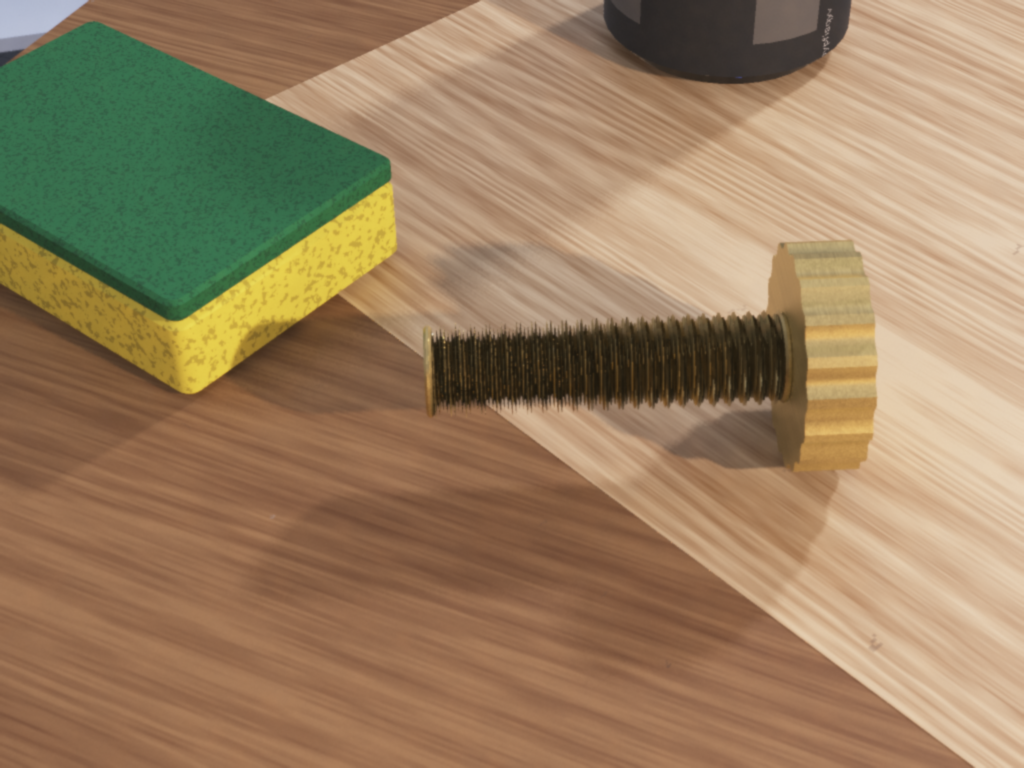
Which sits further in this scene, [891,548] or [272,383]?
[272,383]

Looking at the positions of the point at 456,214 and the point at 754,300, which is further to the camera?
the point at 456,214

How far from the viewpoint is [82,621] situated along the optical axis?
1.119 feet

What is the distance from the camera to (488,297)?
1.362 ft

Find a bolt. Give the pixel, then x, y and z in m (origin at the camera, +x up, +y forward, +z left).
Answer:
(701, 360), at (0.005, 0.352, -0.039)

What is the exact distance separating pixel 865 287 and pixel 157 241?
157 mm

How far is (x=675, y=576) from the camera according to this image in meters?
0.35

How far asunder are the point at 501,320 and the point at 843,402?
9.9cm

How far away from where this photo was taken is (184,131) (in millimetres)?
421

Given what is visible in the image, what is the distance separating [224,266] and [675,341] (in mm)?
101

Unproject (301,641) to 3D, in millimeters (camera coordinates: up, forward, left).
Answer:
(-50, 336, 41)

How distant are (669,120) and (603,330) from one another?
12.9 centimetres

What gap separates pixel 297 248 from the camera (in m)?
0.40

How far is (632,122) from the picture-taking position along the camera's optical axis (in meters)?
0.47

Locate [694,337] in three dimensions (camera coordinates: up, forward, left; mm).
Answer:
(10, 354, -37)

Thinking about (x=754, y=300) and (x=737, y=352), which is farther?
(x=754, y=300)

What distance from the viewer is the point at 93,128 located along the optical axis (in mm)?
422

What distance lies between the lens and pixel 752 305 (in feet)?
1.35
